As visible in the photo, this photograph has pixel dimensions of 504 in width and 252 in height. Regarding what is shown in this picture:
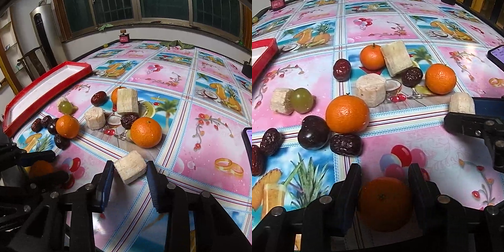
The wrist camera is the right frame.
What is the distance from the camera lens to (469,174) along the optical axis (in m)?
0.13

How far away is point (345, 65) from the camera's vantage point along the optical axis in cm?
18.3

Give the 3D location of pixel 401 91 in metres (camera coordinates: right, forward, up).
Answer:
(0.027, 0.183, 0.039)

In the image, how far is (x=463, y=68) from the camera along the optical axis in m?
0.22

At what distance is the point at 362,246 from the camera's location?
0.10 metres

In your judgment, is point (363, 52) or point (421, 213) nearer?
point (421, 213)

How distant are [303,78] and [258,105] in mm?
71

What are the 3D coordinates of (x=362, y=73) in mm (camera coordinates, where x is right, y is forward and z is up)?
(-20, 200, 65)

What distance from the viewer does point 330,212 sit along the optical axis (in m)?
0.07

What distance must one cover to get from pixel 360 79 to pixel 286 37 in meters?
0.24

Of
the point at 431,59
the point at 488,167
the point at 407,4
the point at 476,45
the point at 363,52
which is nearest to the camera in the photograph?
the point at 488,167

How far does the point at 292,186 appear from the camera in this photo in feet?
0.39

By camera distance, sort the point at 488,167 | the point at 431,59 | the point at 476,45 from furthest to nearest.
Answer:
the point at 476,45, the point at 431,59, the point at 488,167

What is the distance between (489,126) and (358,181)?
3.88 inches

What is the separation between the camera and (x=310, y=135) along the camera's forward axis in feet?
0.41

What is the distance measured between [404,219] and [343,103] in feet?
0.31

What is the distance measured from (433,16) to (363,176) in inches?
16.49

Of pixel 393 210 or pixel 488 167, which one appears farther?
pixel 488 167

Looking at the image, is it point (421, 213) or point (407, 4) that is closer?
point (421, 213)

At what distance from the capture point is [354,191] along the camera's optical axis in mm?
95

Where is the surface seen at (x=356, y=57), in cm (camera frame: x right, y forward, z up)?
(-3.1, 22.0, 9.7)

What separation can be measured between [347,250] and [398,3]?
22.08 inches

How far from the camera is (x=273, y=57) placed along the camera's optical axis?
0.23 m
